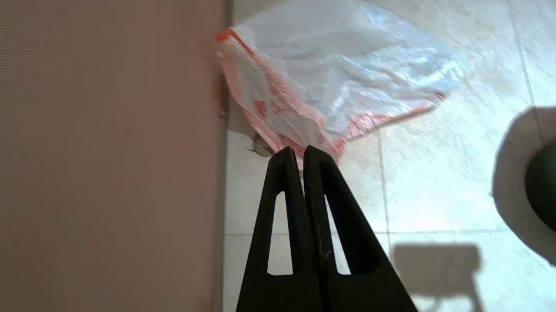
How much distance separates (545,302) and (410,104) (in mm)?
410

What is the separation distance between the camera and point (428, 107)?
0.756 m

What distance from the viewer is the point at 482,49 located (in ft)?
2.635

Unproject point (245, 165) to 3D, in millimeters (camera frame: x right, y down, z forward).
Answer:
(-65, 19, 741)

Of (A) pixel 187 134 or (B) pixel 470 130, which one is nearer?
(A) pixel 187 134

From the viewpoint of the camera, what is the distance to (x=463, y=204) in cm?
70.1

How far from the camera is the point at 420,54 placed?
0.731 m

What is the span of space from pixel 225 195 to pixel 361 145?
279mm

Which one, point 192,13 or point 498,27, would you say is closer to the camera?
point 192,13

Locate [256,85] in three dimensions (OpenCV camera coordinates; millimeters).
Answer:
(-34, -109, 601)

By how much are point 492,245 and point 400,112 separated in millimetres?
287

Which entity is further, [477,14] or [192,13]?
[477,14]

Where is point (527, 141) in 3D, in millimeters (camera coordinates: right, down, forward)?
(469, -27, 735)

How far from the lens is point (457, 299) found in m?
0.648

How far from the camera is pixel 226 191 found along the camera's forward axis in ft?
2.380

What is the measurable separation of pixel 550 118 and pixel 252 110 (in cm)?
57.1

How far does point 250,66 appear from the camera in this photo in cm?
56.4

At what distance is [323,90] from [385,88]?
5.07 inches

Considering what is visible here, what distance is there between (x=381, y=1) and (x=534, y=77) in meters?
0.344

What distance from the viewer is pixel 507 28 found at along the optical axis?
2.677ft

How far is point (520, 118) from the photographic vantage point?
750 millimetres
